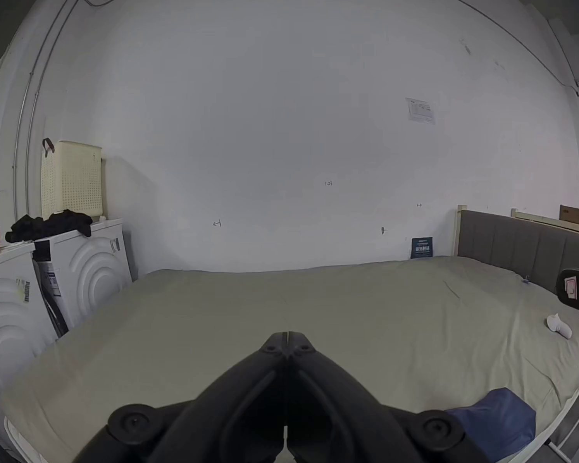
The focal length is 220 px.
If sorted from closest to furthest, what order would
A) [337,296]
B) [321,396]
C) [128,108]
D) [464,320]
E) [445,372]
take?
1. [321,396]
2. [445,372]
3. [464,320]
4. [337,296]
5. [128,108]

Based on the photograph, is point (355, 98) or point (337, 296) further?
point (355, 98)

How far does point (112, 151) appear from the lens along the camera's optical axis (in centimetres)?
110.9

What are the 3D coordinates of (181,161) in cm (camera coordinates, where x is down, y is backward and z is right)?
(-41.6, -115.8, -63.0)

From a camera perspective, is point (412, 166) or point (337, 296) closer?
point (337, 296)

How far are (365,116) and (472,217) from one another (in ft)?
3.01

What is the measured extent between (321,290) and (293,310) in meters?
0.20

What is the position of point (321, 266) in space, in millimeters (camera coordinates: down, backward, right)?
(193, -1201, 178)

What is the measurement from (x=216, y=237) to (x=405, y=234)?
116.9 cm

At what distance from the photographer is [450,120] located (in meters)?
1.17

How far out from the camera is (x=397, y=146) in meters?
1.20

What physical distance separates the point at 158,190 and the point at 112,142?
0.55 m

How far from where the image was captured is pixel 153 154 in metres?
1.14

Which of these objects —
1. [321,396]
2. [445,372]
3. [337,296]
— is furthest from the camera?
[337,296]

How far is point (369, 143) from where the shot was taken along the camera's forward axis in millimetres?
1187

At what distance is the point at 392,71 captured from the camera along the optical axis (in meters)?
1.11

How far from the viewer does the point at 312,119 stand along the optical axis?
1.16 metres

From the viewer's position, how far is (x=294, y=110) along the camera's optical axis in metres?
1.14

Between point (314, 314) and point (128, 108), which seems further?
point (128, 108)

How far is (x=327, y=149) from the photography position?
46.68 inches

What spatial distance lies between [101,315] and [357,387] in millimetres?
984

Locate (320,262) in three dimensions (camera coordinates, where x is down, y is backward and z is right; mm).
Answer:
(179, -1275, 181)

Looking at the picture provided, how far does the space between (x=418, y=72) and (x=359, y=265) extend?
1.42m
